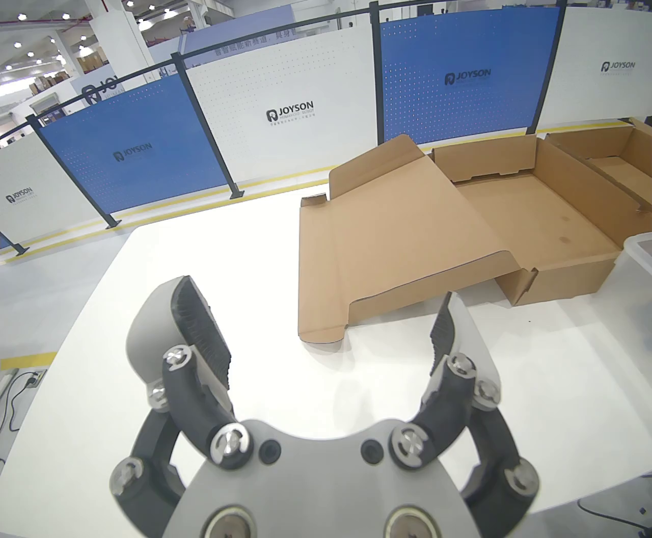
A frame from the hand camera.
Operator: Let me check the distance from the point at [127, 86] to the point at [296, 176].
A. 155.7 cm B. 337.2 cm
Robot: A. 155.7 cm
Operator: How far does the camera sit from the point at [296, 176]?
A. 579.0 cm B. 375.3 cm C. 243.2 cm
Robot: C. 243.2 cm
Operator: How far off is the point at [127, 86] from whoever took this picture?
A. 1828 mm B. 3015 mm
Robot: A. 1828 mm
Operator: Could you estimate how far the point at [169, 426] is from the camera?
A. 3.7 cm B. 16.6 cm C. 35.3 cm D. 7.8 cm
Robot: D. 7.8 cm
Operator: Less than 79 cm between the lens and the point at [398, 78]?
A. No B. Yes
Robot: A. No
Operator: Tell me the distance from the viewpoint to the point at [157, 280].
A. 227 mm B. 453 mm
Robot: B. 453 mm
